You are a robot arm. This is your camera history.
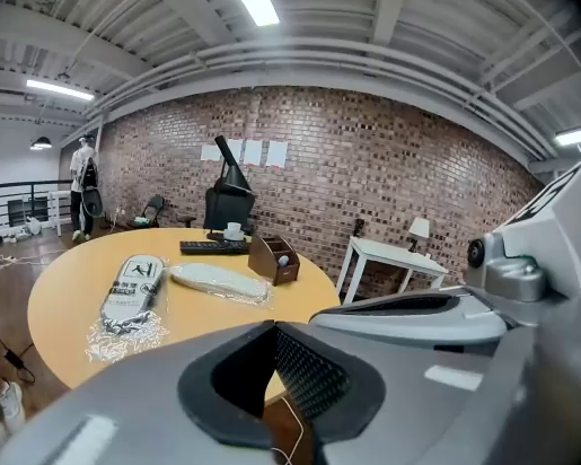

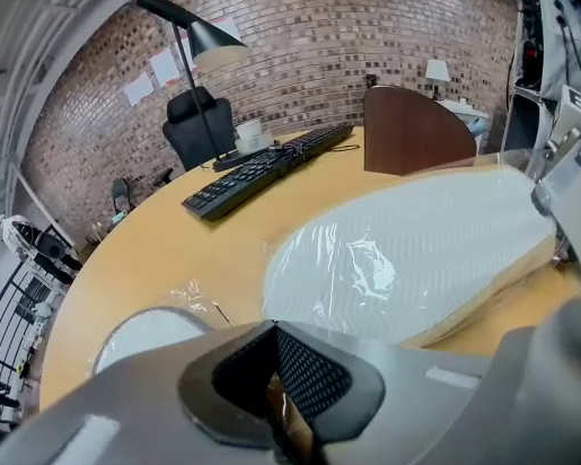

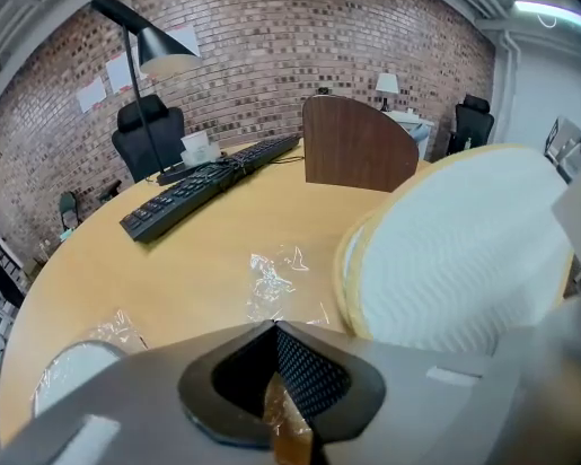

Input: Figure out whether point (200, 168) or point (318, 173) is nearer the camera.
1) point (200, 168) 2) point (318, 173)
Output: 2) point (318, 173)
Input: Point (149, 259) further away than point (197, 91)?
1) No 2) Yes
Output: 1) No
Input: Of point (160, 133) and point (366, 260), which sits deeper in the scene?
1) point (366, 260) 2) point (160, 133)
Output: 2) point (160, 133)
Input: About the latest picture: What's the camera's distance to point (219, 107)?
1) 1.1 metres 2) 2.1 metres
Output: 1) 1.1 metres
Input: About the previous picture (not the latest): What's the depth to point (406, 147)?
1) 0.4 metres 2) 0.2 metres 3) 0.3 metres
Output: 2) 0.2 metres
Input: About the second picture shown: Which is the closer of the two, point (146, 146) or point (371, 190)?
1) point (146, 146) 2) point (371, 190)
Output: 2) point (371, 190)
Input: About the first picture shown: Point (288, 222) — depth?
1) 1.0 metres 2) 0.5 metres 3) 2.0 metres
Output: 3) 2.0 metres
